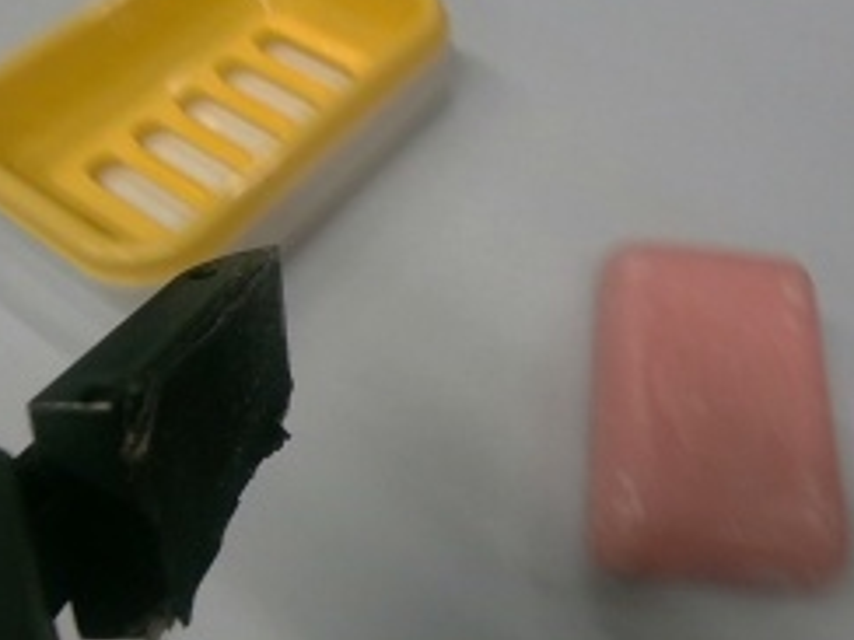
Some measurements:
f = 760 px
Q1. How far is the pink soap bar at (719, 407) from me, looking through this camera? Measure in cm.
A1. 16.3 cm

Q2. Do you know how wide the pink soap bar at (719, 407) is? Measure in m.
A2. 0.052 m

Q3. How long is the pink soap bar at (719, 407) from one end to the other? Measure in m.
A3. 0.076 m

